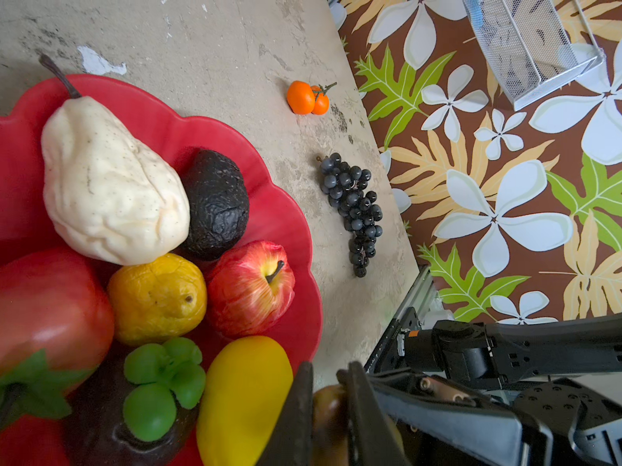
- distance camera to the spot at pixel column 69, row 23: 20.9 cm.
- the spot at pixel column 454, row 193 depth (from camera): 62.8 cm.
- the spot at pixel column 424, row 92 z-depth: 62.3 cm.
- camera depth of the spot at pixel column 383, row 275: 49.7 cm.
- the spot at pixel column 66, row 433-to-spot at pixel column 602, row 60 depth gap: 29.5 cm.
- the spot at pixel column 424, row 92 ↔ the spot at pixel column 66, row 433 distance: 75.3 cm.
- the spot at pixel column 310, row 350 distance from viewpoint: 23.7 cm.
